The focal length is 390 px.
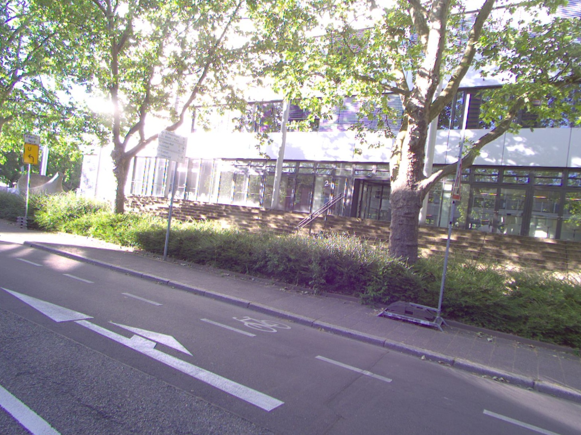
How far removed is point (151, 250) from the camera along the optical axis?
11937mm

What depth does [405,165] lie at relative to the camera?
877 centimetres

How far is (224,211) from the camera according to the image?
69.0ft

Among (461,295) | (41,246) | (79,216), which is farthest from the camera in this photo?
(79,216)

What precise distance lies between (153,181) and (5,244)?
814 inches

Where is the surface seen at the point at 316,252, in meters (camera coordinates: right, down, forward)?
(0.58, 0.79, 9.02)

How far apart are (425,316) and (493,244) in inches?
351

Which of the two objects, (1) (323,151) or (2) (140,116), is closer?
(2) (140,116)

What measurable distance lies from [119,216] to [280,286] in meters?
7.25

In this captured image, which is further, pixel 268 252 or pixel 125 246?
pixel 125 246

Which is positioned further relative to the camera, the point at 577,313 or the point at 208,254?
the point at 208,254

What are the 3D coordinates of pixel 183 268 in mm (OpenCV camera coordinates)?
(-2848, 1320, 10392)

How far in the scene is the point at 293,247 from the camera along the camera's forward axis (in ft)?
32.4

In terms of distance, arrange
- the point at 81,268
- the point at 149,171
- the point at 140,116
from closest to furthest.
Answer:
the point at 81,268 < the point at 140,116 < the point at 149,171

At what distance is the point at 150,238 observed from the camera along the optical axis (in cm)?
1221

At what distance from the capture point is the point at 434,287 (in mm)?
8197

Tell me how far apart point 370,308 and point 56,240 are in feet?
33.7

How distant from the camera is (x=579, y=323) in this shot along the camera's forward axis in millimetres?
6672

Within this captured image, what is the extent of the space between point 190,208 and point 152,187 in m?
11.2

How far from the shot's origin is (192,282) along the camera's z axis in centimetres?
875

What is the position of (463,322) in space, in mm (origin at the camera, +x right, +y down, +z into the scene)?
(3263, 1913, 7440)

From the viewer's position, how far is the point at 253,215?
65.8 feet

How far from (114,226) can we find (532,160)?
703 inches
